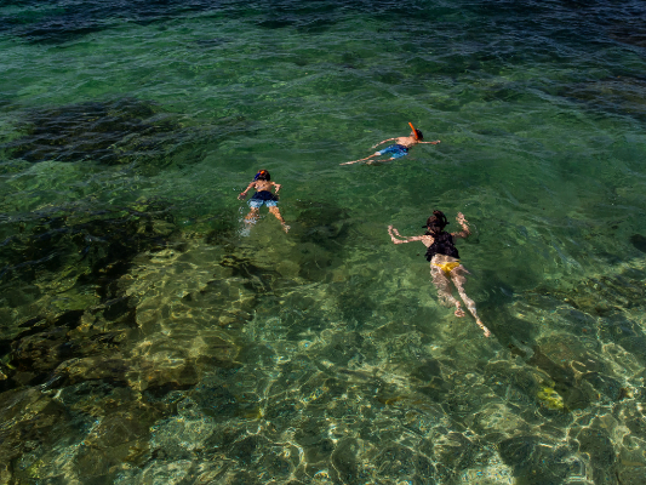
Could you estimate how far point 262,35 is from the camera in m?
23.6

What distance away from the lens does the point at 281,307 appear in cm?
924

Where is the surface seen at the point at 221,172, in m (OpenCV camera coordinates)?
(-3.17, -2.16, 13.79)

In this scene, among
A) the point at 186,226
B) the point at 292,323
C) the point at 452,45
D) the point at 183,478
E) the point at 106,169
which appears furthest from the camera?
the point at 452,45

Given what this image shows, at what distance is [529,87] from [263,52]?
1198 centimetres

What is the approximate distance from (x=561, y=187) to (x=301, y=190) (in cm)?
750

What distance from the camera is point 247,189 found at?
1249 cm

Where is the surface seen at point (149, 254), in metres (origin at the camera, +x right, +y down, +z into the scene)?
(-4.12, 0.27, 10.48)

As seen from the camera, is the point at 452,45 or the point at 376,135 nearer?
the point at 376,135

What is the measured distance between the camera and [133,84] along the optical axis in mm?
19007

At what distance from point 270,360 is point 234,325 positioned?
1157 millimetres

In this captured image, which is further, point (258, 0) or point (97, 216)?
point (258, 0)

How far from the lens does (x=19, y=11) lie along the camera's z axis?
89.5 feet

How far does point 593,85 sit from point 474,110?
575 centimetres

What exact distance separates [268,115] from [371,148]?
442 centimetres

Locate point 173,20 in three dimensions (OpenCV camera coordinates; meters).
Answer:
(-8.68, -12.92, 25.71)

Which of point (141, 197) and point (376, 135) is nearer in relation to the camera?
point (141, 197)

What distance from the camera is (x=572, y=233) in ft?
37.5

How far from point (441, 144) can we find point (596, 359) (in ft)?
28.3

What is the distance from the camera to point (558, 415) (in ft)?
24.2

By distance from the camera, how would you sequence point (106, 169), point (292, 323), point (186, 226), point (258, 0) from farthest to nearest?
point (258, 0) > point (106, 169) > point (186, 226) > point (292, 323)

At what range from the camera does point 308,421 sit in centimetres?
715

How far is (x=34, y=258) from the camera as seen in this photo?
33.4ft
